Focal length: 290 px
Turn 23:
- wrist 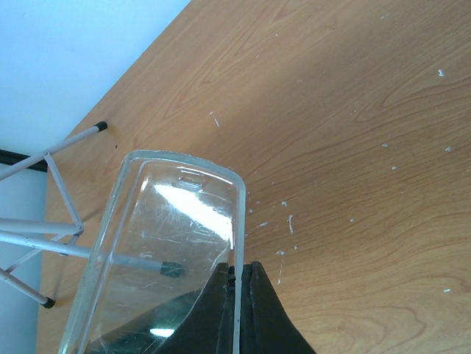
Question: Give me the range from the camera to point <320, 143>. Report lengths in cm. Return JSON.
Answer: {"result_cm": 30.6}

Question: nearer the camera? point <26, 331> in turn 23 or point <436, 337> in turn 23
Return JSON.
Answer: {"result": "point <436, 337> in turn 23"}

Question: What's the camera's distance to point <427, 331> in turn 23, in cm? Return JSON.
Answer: {"result_cm": 21.6}

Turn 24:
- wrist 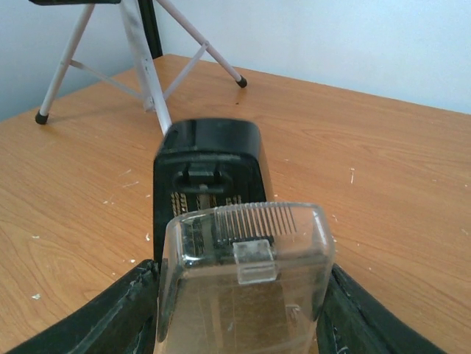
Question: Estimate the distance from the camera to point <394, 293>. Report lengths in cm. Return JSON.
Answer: {"result_cm": 26.0}

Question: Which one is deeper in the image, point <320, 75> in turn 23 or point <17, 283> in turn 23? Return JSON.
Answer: {"result": "point <17, 283> in turn 23"}

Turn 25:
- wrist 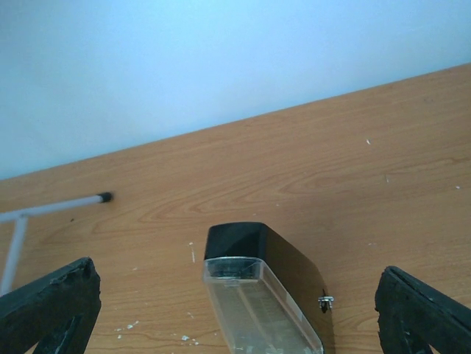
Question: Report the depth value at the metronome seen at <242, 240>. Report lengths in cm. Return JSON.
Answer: {"result_cm": 17.0}

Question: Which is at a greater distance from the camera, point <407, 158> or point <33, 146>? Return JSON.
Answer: {"result": "point <33, 146>"}

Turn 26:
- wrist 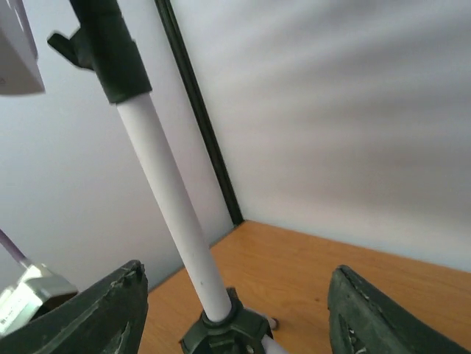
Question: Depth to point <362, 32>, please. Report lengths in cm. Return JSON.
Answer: {"result_cm": 45.0}

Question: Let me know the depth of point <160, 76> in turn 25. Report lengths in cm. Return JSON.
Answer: {"result_cm": 51.3}

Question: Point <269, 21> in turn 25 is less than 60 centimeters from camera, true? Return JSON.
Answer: {"result": true}

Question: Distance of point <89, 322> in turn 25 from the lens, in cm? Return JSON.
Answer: {"result_cm": 9.2}

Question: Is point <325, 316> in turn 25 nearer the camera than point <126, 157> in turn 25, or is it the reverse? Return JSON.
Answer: {"result": "point <325, 316> in turn 25"}

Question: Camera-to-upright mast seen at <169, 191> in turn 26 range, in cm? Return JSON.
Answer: {"result_cm": 17.3}

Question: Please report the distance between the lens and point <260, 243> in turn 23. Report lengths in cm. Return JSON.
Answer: {"result_cm": 32.6}

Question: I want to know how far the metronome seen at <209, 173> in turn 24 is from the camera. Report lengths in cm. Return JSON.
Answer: {"result_cm": 10.0}

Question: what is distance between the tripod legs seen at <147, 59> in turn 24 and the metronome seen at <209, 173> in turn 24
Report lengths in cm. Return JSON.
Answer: {"result_cm": 27.5}

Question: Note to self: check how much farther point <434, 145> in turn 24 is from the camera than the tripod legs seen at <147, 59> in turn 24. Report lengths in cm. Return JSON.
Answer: {"result_cm": 11.1}

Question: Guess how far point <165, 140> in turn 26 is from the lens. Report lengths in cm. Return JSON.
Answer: {"result_cm": 17.3}

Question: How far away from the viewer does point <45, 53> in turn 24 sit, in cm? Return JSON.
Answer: {"result_cm": 64.1}

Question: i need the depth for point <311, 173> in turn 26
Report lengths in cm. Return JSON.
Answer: {"result_cm": 64.5}

